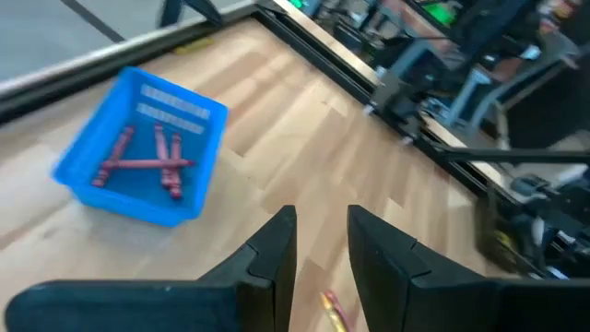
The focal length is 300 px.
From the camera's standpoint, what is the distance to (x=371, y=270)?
0.263ft

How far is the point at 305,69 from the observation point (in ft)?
2.00

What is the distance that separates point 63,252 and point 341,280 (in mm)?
284

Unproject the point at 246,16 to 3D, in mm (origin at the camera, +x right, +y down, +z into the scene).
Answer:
(-101, -305, 596)

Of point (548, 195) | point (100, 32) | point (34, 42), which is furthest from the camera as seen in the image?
point (100, 32)

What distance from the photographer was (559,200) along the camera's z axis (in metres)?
0.43

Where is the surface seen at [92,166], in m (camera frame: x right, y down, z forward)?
(-0.191, -0.002, 0.277)

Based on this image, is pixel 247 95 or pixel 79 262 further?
pixel 247 95

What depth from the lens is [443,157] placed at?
65.3cm

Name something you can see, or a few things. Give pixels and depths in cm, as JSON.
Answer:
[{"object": "blue basket", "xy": [139, 152], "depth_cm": 32.6}]

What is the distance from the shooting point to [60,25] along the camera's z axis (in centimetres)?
145.6

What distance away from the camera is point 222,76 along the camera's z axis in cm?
47.1

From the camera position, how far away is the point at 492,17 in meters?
0.50

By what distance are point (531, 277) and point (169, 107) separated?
653mm

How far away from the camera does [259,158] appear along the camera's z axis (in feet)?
1.35

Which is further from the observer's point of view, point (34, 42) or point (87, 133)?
point (34, 42)

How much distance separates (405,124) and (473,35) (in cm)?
20.2

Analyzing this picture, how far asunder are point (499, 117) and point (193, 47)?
168.97 inches
